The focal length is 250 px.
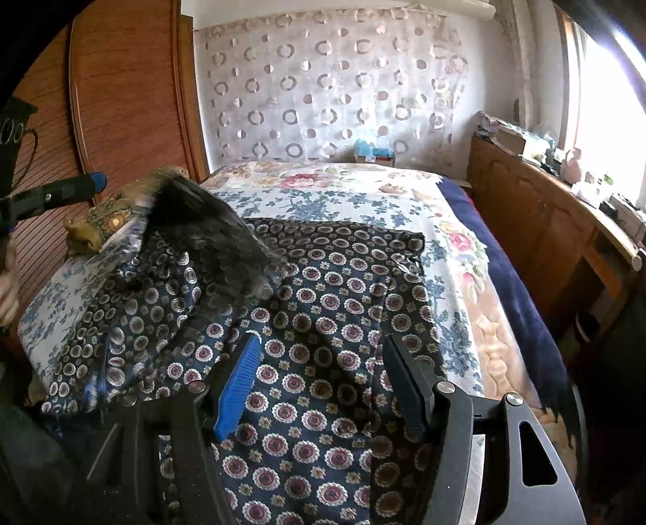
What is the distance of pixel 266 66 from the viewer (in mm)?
1483

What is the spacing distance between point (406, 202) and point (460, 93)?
192.4 cm

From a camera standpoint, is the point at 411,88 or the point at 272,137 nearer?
the point at 411,88

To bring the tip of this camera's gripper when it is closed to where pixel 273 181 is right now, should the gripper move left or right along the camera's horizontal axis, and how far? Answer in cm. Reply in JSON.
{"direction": "left", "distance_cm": 24.7}

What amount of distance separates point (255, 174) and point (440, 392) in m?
1.409

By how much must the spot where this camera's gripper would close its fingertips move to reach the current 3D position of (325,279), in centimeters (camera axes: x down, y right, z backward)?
(-3.3, 0.2, -9.6)

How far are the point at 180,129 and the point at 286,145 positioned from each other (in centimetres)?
105.7

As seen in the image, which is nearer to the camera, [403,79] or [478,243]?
[478,243]

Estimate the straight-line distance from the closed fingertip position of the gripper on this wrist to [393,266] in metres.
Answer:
0.139

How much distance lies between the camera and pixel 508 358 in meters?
0.415

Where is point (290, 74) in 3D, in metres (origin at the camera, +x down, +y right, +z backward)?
(-1.583, -0.251, -1.527)

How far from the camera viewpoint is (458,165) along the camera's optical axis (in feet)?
5.884

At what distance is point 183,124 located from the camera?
3.437 ft

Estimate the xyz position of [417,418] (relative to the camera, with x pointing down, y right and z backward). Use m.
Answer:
(0.049, 0.033, -0.072)

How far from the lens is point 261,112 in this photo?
5.801 ft

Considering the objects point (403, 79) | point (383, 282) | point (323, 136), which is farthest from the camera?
point (323, 136)

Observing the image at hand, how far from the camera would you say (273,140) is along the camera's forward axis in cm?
192.5

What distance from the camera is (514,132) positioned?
106.2 cm

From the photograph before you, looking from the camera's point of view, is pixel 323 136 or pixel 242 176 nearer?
pixel 242 176

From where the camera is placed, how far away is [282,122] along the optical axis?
5.954 feet

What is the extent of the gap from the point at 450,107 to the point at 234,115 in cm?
181.2

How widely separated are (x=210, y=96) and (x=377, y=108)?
1458mm

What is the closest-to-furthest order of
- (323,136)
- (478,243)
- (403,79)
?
(478,243) → (403,79) → (323,136)

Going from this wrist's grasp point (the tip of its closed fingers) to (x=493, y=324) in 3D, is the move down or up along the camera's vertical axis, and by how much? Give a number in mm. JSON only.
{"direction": "down", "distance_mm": 79}

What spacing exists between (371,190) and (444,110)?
1265mm

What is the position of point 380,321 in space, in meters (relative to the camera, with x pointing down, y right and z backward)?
(0.036, 0.046, -0.194)

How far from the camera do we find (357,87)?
155.3 centimetres
